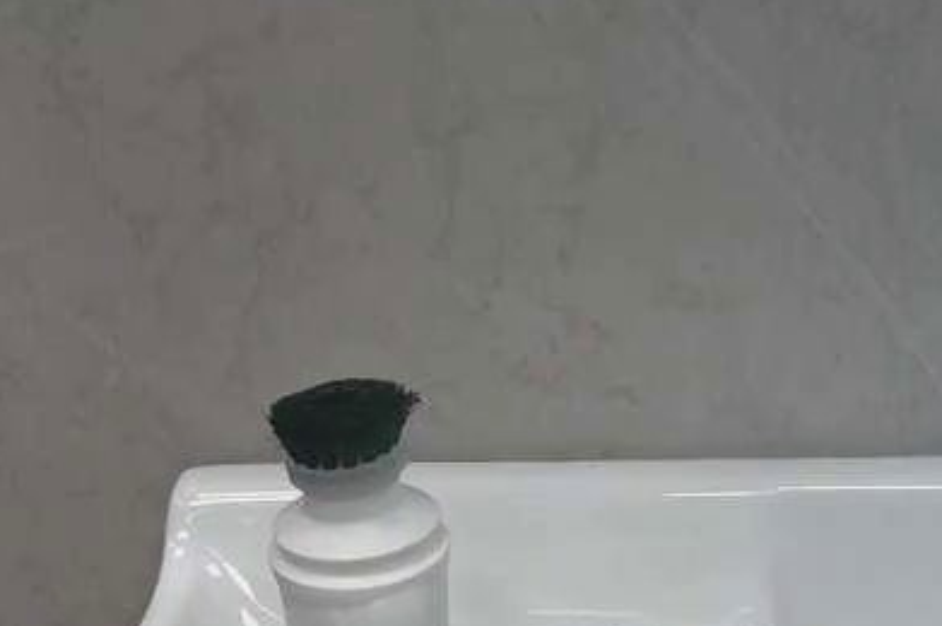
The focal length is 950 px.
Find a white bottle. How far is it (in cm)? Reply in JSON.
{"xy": [360, 550], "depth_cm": 19.6}
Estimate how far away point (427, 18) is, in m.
0.304
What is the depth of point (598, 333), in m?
0.335
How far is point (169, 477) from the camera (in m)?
0.385
